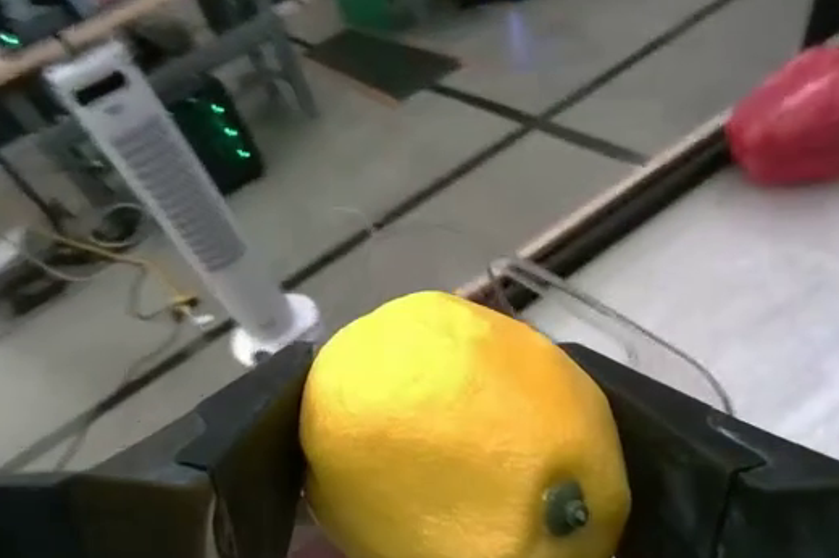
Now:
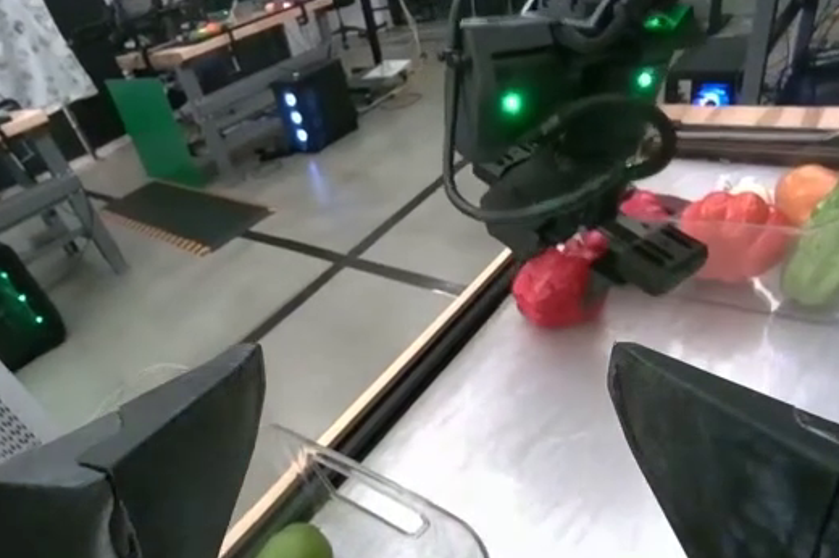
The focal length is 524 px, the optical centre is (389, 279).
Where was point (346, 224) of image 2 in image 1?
[542, 83]
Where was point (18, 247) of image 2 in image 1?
[228, 84]
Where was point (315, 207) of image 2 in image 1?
[510, 62]
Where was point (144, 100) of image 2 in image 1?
out of view
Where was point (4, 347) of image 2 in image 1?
[216, 175]
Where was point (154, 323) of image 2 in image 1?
[338, 168]
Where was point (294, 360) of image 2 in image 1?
[466, 220]
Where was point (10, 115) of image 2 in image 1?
out of view
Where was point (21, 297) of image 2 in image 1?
[231, 131]
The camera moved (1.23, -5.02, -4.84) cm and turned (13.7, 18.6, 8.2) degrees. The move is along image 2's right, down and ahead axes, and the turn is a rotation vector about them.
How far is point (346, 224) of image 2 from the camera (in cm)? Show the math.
Same point in image 1: (542, 83)
Lens distortion: small
Corrected for the turn = (542, 83) rotated by (-13.7, -18.6, -8.2) degrees = (346, 215)
Parallax in y = 215 − 224 = -9 px, too small to triangulate
Estimated depth ≈ 266.6 cm
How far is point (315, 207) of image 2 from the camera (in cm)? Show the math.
Same point in image 1: (510, 62)
Lens distortion: small
Corrected for the turn = (510, 62) rotated by (-13.7, -18.6, -8.2) degrees = (314, 198)
Parallax in y = 198 − 207 = -9 px, too small to triangulate
Estimated depth ≈ 291.1 cm
